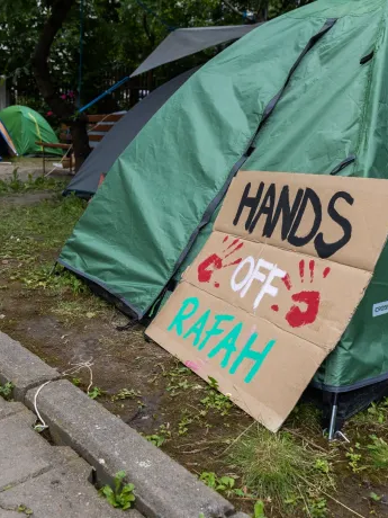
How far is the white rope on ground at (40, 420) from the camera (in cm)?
217.4
